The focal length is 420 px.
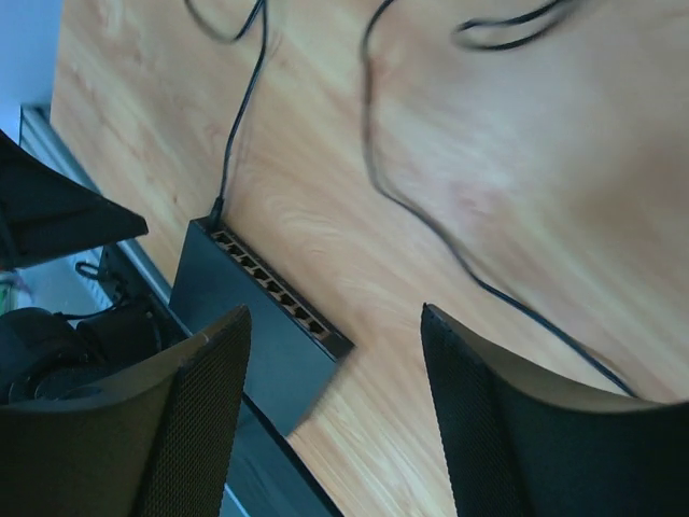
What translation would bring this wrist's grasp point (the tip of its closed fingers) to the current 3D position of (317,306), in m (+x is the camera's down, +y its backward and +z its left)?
(0.016, -0.159, 0.016)

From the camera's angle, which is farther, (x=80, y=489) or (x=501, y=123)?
(x=501, y=123)

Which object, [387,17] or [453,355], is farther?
[387,17]

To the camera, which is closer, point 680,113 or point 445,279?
point 680,113

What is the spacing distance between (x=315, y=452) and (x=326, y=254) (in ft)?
0.59

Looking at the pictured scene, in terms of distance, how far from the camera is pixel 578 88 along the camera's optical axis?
0.602 ft

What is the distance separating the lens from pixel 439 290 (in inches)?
9.75

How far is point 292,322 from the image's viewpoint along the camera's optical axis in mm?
294

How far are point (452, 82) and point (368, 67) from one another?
0.05 metres

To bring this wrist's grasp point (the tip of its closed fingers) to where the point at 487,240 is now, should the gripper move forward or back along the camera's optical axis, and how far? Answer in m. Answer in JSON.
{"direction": "forward", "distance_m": 0.075}

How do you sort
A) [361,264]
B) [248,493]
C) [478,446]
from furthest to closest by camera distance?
[248,493]
[361,264]
[478,446]

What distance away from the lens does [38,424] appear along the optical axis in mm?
45

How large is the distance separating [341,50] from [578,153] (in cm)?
14.2

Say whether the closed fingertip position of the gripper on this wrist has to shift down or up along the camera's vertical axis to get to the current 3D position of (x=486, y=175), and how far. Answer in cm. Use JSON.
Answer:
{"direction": "up", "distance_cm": 6.3}

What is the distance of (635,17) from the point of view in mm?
167

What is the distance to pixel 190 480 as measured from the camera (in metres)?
0.09

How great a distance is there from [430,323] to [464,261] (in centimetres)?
10.9

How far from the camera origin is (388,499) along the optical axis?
31.8cm

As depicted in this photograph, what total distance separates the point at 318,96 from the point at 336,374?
0.646 ft

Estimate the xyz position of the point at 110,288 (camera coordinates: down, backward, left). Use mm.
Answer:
(37, -479, 266)

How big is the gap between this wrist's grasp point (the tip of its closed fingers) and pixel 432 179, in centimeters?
11.8

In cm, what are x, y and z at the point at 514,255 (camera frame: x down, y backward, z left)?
(0.0, -21.8, -9.1)

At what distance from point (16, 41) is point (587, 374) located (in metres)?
0.59

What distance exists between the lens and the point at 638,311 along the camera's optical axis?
0.19 meters

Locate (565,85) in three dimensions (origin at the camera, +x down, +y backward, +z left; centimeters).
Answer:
(-7.7, -18.6, -10.2)

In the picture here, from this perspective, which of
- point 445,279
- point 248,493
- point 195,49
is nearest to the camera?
point 445,279

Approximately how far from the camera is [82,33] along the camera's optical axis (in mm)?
396
